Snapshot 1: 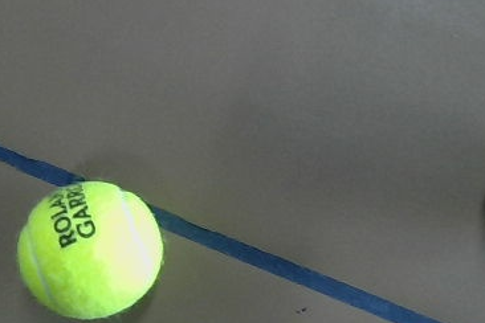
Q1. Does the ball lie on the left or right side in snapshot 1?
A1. left

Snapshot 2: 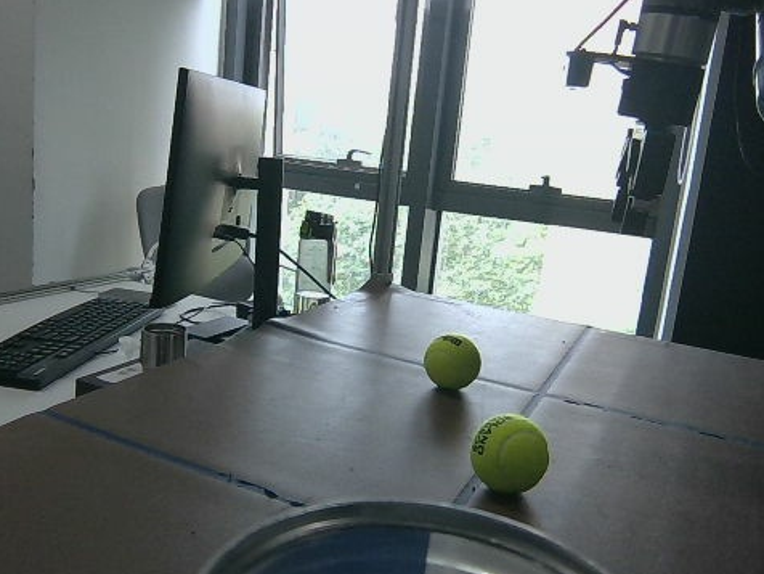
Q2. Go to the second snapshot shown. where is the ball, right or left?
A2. right

